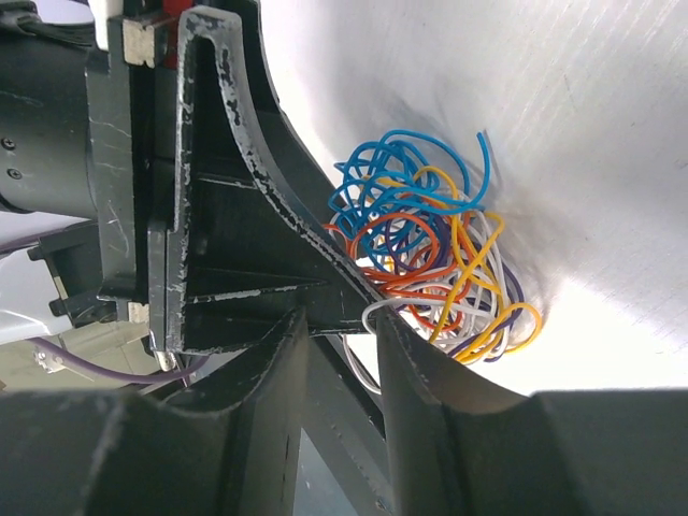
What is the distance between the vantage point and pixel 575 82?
5.17 inches

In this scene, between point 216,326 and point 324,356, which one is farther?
point 324,356

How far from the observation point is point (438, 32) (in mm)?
162

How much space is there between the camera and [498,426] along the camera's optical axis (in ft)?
0.15

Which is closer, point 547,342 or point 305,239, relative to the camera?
point 305,239

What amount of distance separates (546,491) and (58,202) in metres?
0.15

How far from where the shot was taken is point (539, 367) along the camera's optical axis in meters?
0.18

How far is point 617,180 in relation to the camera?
0.431 feet

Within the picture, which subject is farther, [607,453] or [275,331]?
[275,331]

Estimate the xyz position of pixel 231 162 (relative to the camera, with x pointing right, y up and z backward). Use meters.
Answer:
(-0.032, 0.027, -0.116)

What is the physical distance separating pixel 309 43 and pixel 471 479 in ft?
0.72

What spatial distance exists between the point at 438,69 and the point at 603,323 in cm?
11.5

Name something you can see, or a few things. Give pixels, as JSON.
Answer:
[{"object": "cables", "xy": [441, 258]}]

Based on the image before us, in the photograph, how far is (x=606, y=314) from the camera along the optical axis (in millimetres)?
148

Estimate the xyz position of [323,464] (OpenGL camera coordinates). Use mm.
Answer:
(-23, -196, -399)

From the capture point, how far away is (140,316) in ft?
0.43

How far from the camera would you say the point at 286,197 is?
0.402 ft

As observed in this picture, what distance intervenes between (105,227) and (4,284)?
0.887 ft
